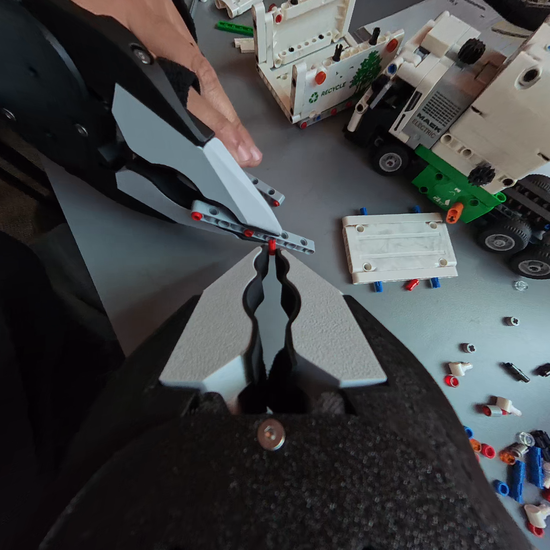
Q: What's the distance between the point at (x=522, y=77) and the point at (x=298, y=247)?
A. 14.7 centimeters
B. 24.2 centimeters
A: A.
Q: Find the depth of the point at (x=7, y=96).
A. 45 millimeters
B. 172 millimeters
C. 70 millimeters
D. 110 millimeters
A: D.
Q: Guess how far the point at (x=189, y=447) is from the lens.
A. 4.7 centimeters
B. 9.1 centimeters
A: A.
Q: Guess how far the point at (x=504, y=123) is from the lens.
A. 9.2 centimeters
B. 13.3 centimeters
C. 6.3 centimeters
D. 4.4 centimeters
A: B.
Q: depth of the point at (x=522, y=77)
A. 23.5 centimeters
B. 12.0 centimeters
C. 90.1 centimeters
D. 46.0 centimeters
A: B.
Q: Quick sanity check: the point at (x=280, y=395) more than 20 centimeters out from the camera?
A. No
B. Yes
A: A.
